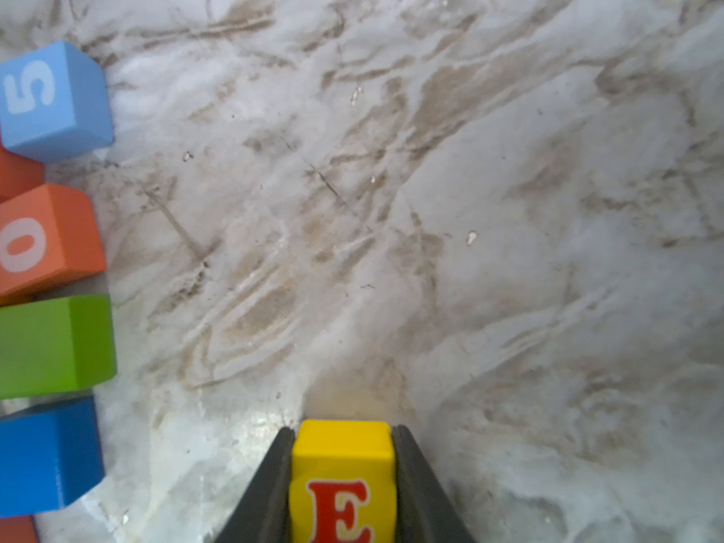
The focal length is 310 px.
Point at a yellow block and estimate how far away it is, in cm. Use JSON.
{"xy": [342, 483], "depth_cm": 7.9}
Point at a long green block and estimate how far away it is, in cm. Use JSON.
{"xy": [40, 347], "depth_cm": 10.0}
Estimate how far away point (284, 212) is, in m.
0.106
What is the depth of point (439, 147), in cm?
10.0
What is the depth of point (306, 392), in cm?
10.4
